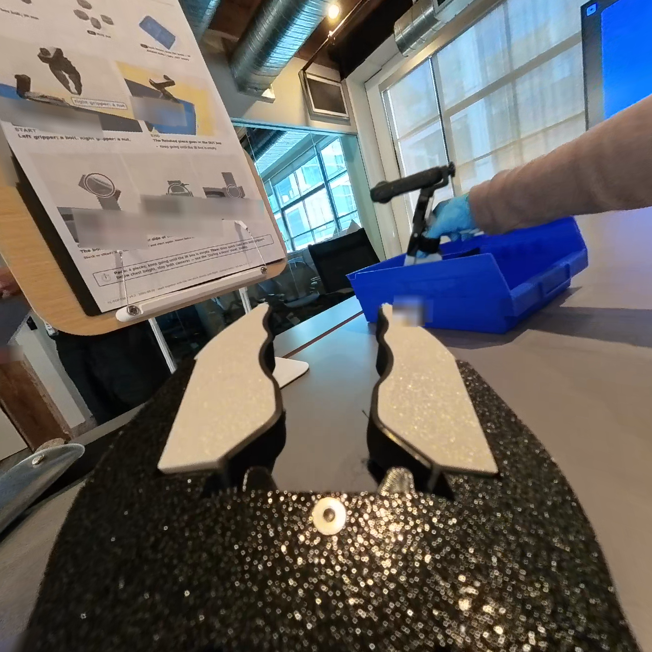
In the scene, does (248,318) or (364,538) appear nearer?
(364,538)

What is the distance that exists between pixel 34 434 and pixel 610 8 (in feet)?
14.54

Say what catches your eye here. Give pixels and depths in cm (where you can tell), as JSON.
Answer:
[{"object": "board", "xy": [116, 148]}, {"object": "grey table", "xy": [529, 381], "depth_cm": 23.9}, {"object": "blue bin", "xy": [469, 282], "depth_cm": 33.0}]

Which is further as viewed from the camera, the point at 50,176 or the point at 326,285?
the point at 326,285

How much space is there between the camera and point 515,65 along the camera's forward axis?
3001mm

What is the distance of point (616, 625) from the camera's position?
4.1 centimetres

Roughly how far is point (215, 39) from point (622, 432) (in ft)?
12.83

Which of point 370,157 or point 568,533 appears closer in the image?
point 568,533

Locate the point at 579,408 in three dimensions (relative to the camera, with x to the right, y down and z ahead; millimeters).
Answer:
(181, 59, 195)

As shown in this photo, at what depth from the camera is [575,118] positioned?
285.4cm

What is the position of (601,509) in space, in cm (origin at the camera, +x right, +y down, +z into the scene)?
(13.5, 9.0, 13.4)

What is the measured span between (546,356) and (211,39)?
3.80 meters

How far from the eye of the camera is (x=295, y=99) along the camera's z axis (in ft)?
10.71

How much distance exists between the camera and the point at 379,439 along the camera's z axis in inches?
2.86

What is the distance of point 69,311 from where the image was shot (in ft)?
0.99

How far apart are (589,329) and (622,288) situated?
0.14 metres

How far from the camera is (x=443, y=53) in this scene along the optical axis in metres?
3.35

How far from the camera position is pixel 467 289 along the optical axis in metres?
0.34
